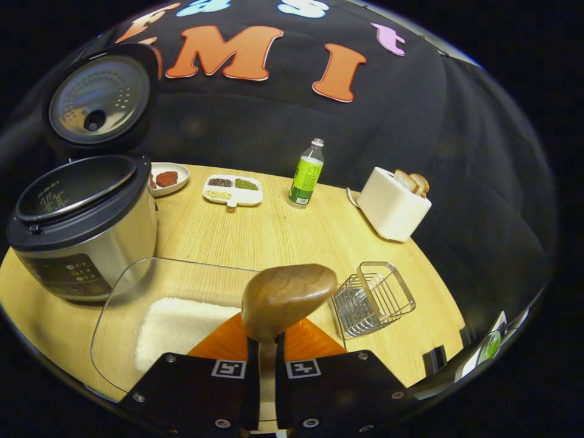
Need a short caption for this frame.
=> A gripper holding a wooden utensil above a table set with kitchen items.
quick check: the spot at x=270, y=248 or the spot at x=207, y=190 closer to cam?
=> The spot at x=270, y=248
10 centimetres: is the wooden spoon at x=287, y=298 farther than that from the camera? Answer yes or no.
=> No
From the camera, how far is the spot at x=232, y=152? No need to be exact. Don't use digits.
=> Sixty-five centimetres
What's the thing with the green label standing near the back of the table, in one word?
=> Bottle
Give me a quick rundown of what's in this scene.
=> A gripper holds a wooden spoon-like utensil over a light wood table. On the table are an open rice cooker, small dishes of food, a green-labelled bottle, a white toaster with bread, a wire basket and a clear tray with something white in it. A dark curtain with colourful letters hangs behind.
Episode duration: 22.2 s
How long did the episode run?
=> The episode ran for 22.2 s.
